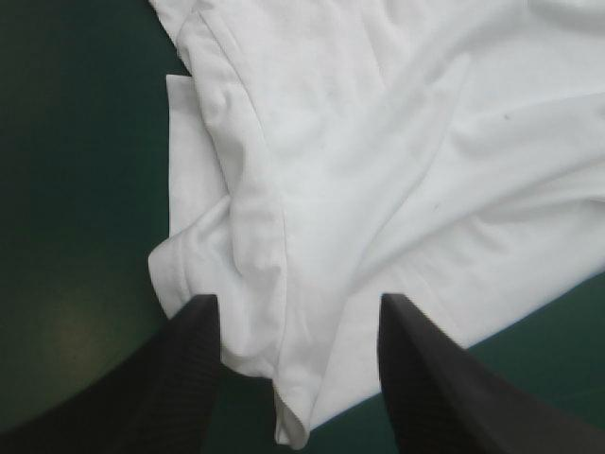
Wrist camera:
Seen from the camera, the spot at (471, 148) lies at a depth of 305 mm.
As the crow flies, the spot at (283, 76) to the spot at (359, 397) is 206 mm.
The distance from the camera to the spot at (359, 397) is 287 mm.
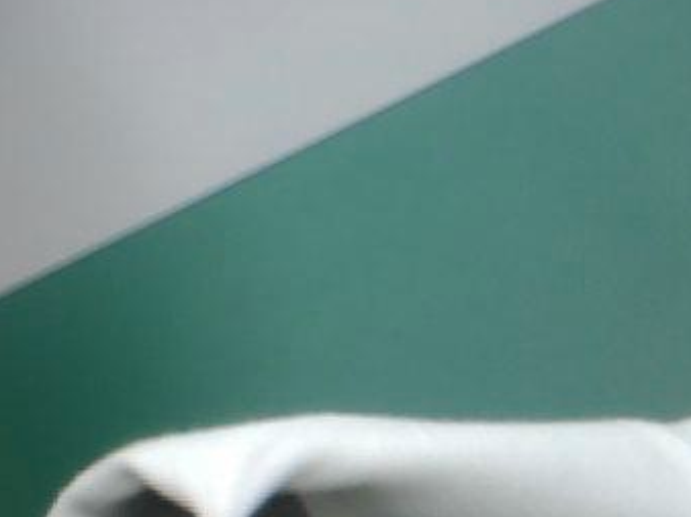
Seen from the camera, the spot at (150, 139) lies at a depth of 1740 mm.
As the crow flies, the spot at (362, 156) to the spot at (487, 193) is 83 mm.
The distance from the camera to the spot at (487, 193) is 604 mm.
